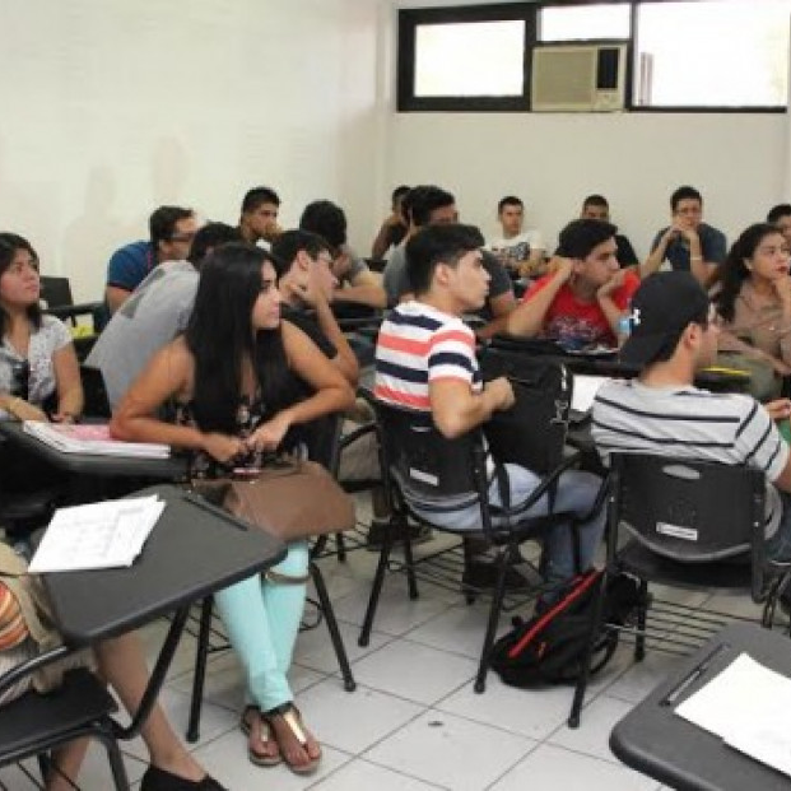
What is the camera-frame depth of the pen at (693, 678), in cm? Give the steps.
Opposite edges: (722, 643), (666, 706)
Actual size across the view ≈ 11.2 cm
Apparent size = sqrt((722 - 666)^2 + (706 - 643)^2) = 84 px
Focal length ≈ 1160 px
Distance = focal length * actual size / apparent size = 1160 * 11.2 / 84 = 154.7 cm
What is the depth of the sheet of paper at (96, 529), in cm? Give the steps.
Opposite edges: (27, 572), (164, 501)
Actual size across the view ≈ 26.7 cm
Apparent size = sqrt((164 - 27)^2 + (572 - 501)^2) = 154 px
Distance = focal length * actual size / apparent size = 1160 * 26.7 / 154 = 201.1 cm
